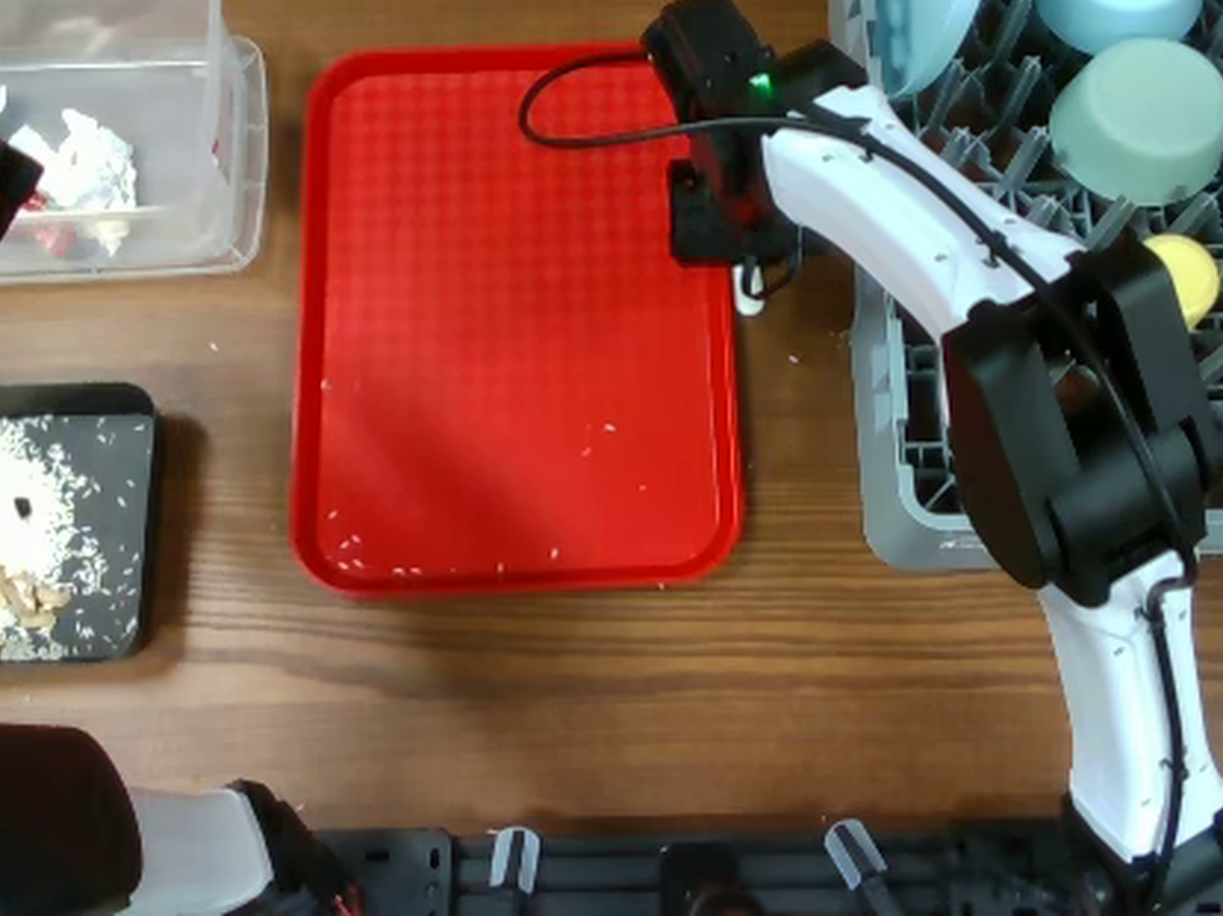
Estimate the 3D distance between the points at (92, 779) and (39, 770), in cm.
4.1
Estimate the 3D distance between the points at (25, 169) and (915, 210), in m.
0.420
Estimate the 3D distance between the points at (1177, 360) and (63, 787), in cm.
43.6
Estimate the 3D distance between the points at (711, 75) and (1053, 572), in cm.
34.0
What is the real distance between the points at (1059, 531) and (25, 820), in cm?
38.6
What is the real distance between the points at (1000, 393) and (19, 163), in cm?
46.8
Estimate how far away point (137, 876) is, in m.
0.467
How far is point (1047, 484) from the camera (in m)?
0.531
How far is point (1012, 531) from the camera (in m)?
0.557
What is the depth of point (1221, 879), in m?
0.693
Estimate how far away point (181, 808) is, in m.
0.614
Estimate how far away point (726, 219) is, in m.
0.812
